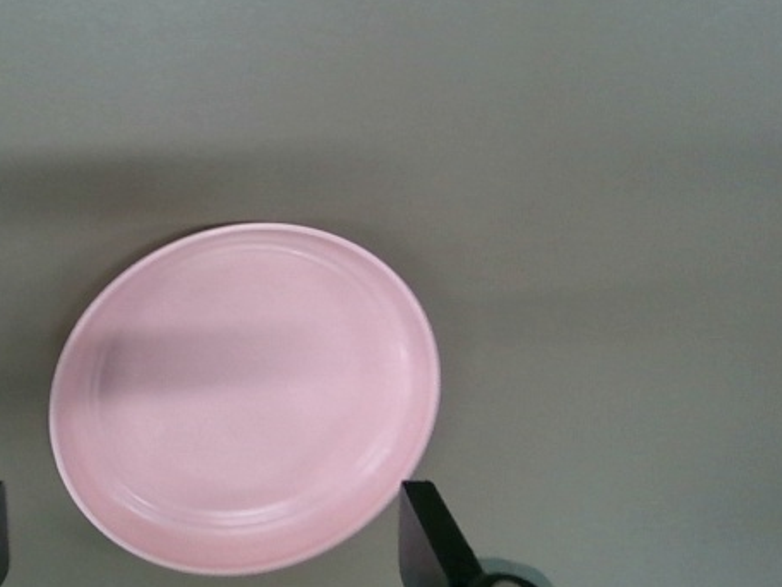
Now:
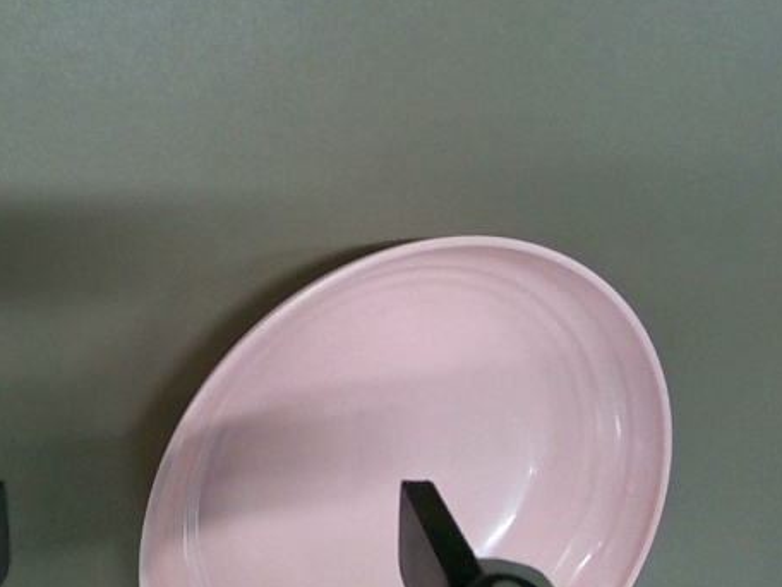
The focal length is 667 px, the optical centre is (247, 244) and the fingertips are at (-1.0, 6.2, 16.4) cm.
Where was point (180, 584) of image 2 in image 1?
[86, 438]
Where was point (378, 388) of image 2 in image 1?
[226, 322]
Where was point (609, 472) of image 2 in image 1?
[400, 391]
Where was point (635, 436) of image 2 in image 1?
[415, 366]
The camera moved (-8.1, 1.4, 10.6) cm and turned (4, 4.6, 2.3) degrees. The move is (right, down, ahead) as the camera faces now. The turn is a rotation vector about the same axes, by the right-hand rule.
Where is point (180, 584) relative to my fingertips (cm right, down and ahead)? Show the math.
In image 1: (86, 438)
Lens distortion: small
With the camera's turn undone = (86, 438) rotated by (-4, -4.6, -2.3) degrees = (33, 503)
Disparity in x = 33 − 180 = -147 px
Pixels from centre = 33 − 247 = -214 px
Depth = (focal length × move right − pixels from centre × move ahead) ÷ disparity = (667 × (-8.1) − (-214) × 10.6) ÷ (-147) = (-5402.7 − (-2268.4)) ÷ (-147) = -3134.3 ÷ (-147) = 21.3 cm
Right of the camera = (x − centre x) × depth ÷ focal length = (180 − 247) × 21.3 ÷ 667 = -2.1 cm
Down from the camera = (y − centre y) × depth ÷ focal length = (584 − 244) × 21.3 ÷ 667 = 10.9 cm
From the fingertips = (right, down, depth) − fingertips = (-2.1, 10.9, 21.3) − (-1.0, 6.2, 16.4) = (-1.1, 4.7, 4.9) cm
Would closing now pinch that exact spot? no
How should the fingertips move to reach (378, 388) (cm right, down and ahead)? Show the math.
In image 1: (226, 322)
Lens distortion: small
With the camera's turn undone = (226, 322) rotated by (-4, -4.6, -2.3) degrees = (176, 372)
Disparity in x = 176 − 378 = -202 px
Pixels from centre = 176 − 247 = -71 px
Depth = (focal length × move right − pixels from centre × move ahead) ÷ disparity = (667 × (-8.1) − (-71) × 10.6) ÷ (-202) = (-5402.7 − (-752.6)) ÷ (-202) = -4650.1 ÷ (-202) = 23.0 cm
Right of the camera = (x − centre x) × depth ÷ focal length = (378 − 247) × 23.0 ÷ 667 = 4.5 cm
Down from the camera = (y − centre y) × depth ÷ focal length = (388 − 244) × 23.0 ÷ 667 = 5.0 cm
From the fingertips = (right, down, depth) − fingertips = (4.5, 5.0, 23.0) − (-1.0, 6.2, 16.4) = (5.5, -1.2, 6.6) cm
Would closing now pinch that exact spot? no
